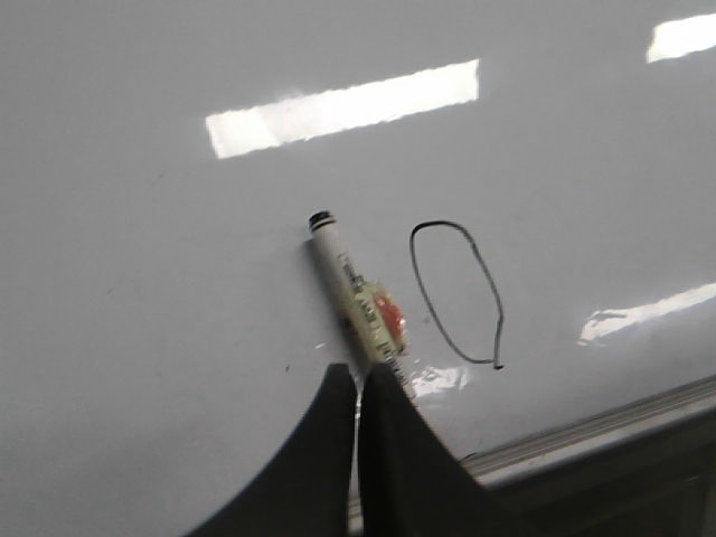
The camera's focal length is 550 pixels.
Prompt: From the camera's point of view, is the marker pen seen at (352, 291) more than 10 cm away? Answer yes or no.
Response: Yes

Prompt: Would the point at (209, 246) be more than 20 cm from the camera in this shot? Answer yes or no.
Response: Yes

Prompt: Need depth of the point at (112, 488) from the camera.
Response: 26.3 cm

